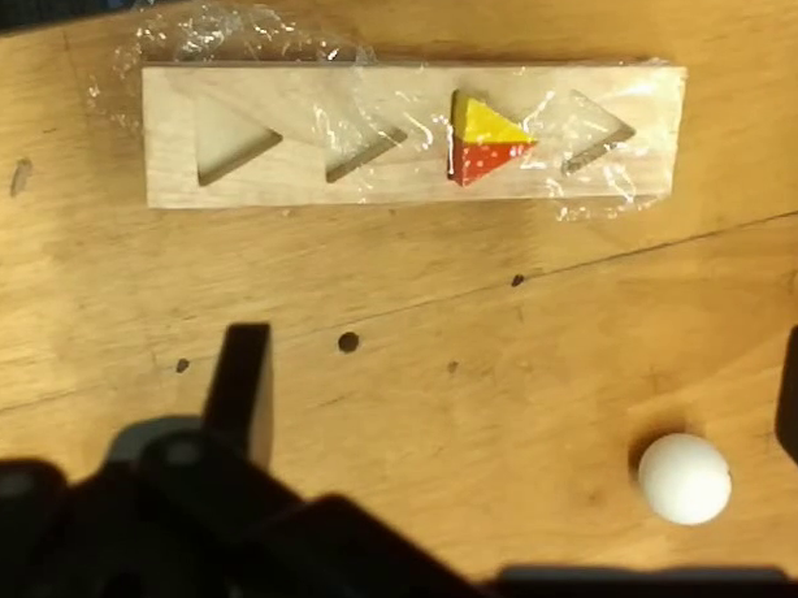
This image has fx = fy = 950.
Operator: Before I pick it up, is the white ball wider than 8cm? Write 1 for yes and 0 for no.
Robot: 0
